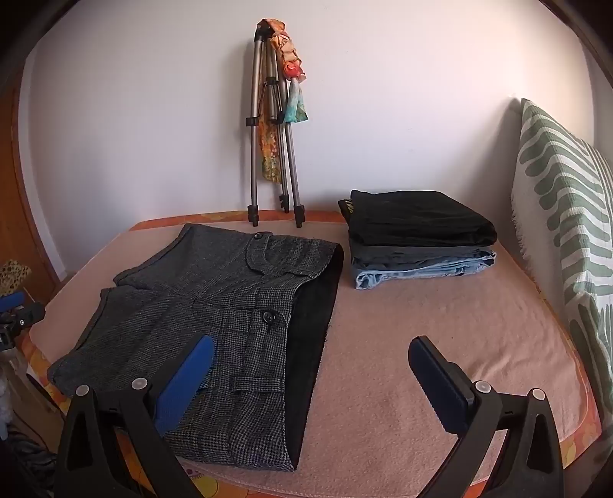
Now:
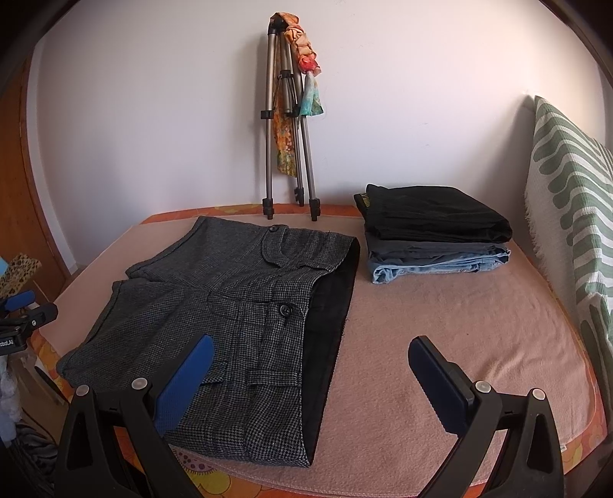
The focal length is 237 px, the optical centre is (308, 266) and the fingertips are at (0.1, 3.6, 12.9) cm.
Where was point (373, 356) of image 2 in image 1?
[356, 361]
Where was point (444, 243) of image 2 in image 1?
[428, 247]
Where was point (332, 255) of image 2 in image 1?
[316, 262]
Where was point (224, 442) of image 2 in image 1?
[209, 447]
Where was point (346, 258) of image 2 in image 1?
[330, 265]
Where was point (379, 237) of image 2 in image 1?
[362, 243]
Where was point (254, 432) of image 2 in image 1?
[238, 437]
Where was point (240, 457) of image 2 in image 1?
[225, 461]
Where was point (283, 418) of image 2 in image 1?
[266, 423]
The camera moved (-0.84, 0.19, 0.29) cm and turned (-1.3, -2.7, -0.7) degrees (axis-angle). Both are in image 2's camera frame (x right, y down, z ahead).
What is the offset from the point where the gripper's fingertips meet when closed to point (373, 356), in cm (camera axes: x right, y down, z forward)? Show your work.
Same point in image 1: (356, 361)
Lens distortion: small
With the camera's turn undone = (356, 361) rotated by (1.3, 2.7, 0.7) degrees = (366, 356)
Parallax in x = 366 - 373 = -7 px, too small to triangulate
Estimated depth ~ 25.0 cm
Right of the camera ~ 7.4 cm
Down from the camera ~ 10.3 cm
From the fingertips = (right, down, depth) - fingertips = (7.4, 10.3, 25.0) - (0.1, 3.6, 12.9) = (7.3, 6.7, 12.1) cm
Between the fingers? no
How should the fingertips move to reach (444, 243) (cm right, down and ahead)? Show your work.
Same point in image 1: (428, 247)
Lens distortion: too large to triangulate
Estimated depth ~ 30.1 cm
Right of the camera ~ 19.6 cm
Down from the camera ~ -3.4 cm
From the fingertips = (right, down, depth) - fingertips = (19.6, -3.4, 30.1) - (0.1, 3.6, 12.9) = (19.5, -7.0, 17.2) cm
Between the fingers? no
